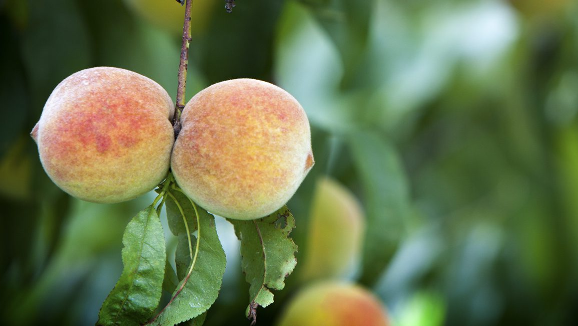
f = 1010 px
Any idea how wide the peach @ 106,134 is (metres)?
approximately 0.067 metres

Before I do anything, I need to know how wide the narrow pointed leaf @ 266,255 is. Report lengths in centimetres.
approximately 2.9 centimetres

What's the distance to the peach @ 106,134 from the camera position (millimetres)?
approximately 467 millimetres

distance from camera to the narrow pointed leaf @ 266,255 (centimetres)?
approximately 50.9 centimetres

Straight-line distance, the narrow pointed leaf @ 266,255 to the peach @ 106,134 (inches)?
approximately 4.0 inches

